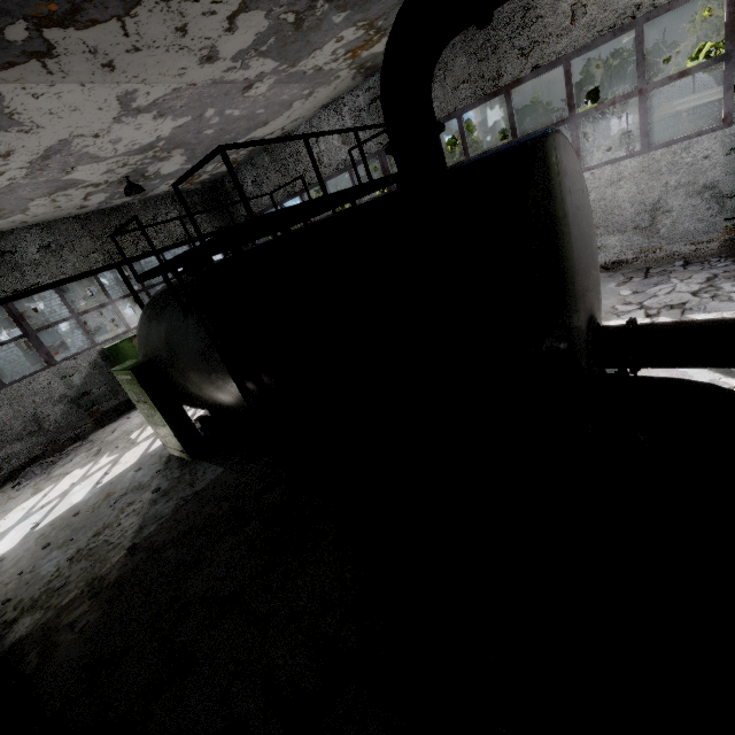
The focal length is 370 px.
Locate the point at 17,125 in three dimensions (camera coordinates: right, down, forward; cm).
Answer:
(-600, -415, 631)

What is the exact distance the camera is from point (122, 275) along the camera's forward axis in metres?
8.81

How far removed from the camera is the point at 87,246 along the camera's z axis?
43.5 feet

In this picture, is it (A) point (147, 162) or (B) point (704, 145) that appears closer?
(B) point (704, 145)

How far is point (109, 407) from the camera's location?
539 inches

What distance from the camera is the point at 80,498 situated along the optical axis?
28.6 ft

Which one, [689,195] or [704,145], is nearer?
[704,145]

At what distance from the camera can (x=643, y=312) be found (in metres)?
7.30

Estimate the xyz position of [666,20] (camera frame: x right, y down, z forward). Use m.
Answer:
(56.88, -66.05, 69.88)

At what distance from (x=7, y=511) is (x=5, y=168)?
328 inches

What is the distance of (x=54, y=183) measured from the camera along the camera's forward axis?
941cm

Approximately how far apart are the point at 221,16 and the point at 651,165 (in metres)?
9.05

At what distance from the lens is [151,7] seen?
484 centimetres

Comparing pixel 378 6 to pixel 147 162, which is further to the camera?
pixel 147 162

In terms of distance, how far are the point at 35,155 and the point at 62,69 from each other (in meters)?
3.29

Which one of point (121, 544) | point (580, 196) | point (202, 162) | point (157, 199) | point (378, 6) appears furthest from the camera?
point (157, 199)

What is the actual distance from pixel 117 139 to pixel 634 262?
41.8 ft

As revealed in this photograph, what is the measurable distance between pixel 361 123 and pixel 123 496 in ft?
39.9

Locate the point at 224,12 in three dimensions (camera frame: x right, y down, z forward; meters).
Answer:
(-2.13, -5.30, 5.48)

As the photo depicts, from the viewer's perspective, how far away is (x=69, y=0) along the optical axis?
426 centimetres

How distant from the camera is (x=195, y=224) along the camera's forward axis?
185 inches

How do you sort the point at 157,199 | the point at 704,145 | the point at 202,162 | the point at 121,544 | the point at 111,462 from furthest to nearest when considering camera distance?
the point at 157,199 > the point at 111,462 > the point at 704,145 > the point at 121,544 > the point at 202,162

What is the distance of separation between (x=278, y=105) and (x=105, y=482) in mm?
10867
